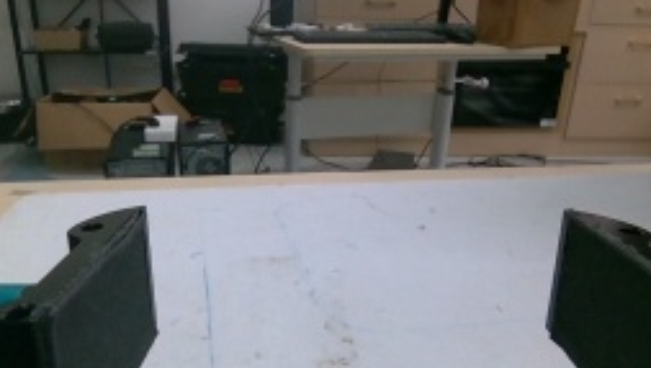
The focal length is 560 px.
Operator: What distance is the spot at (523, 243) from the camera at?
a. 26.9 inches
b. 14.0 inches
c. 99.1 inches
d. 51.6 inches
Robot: b. 14.0 inches
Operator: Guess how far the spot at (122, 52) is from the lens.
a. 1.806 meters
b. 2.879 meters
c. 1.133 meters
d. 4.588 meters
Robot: b. 2.879 meters
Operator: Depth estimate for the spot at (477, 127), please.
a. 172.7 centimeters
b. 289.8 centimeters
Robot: b. 289.8 centimeters
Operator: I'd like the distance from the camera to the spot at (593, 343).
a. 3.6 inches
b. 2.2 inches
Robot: a. 3.6 inches
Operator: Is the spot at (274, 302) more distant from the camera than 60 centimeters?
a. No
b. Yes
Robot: a. No
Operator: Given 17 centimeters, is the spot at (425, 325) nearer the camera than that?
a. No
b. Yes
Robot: a. No
